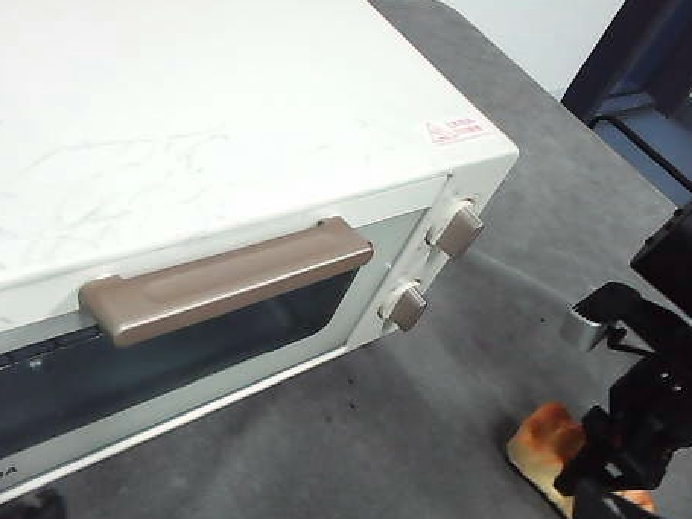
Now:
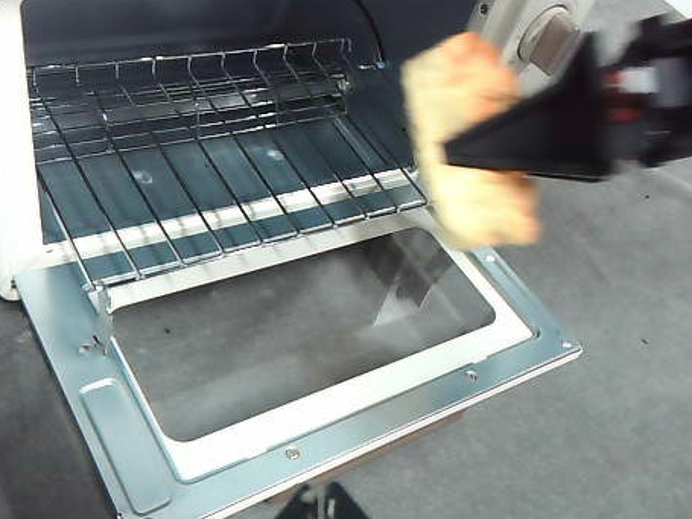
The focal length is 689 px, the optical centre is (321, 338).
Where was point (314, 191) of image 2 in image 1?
[226, 373]
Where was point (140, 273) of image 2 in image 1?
hidden
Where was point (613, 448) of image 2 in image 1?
out of view
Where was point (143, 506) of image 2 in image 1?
out of view
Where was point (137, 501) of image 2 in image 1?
out of view
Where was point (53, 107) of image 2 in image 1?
out of view
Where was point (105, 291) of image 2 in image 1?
out of view
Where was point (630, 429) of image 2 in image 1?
out of view
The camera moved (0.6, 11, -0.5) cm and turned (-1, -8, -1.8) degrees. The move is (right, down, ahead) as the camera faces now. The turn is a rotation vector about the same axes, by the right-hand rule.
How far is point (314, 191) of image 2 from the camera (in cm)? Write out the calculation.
In image 1: (226, 373)
Lens distortion: small
With the camera's turn undone = (226, 373) rotated by (1, 8, 1.8) degrees = (322, 359)
Parallax in y = 359 − 191 = 168 px
Pixels from centre = 359 − 338 = 21 px
Depth = (focal length × move down − pixels from centre × move ahead) ÷ parallax = (689 × 11 − 21 × (-0.5)) ÷ 168 = (7579 − (-10.5)) ÷ 168 = 7589.5 ÷ 168 = 45.2 cm
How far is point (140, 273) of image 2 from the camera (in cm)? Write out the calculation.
In image 1: hidden, so can't triangulate
Depth by eye ≈ 38.5 cm
